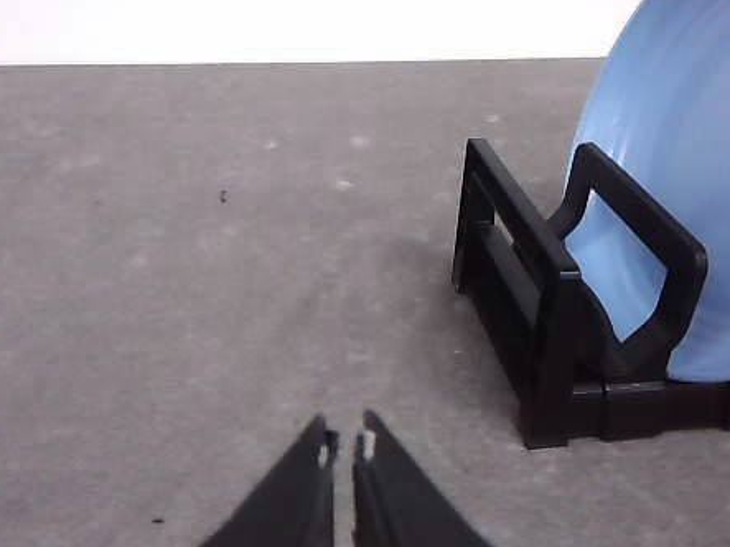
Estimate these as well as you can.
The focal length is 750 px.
Where along the depth axis is point (429, 224), counting from the camera? Round it. Tell me briefly. Point (429, 224) is at a depth of 44 centimetres.
Point (681, 107) is how far from the camera? Round it. Tell me briefly. The distance from the camera to point (681, 107) is 36 centimetres.
Is point (269, 157) nearer to the camera than point (211, 246), or the other way round? Tell me briefly. Comparing how far point (211, 246) and point (269, 157) are from the camera, the nearer is point (211, 246).
Say which is nearer to the lens: point (248, 523) or point (541, 343). Tell me briefly. Of the two, point (248, 523) and point (541, 343), the one nearest the camera is point (248, 523).
From where this photo was taken, how far away is point (23, 348)? Round it. Tell me briefly. Point (23, 348) is at a depth of 34 centimetres.
Taking depth into account, what's the distance between point (681, 107) and point (269, 157)? Round it. Tell me briefly. From point (681, 107) to point (269, 157) it is 27 centimetres.
In three-dimensional space, how far apart are point (211, 246) and point (23, 348)? Round it. Tell me briefly. Point (211, 246) and point (23, 348) sit about 12 centimetres from each other.
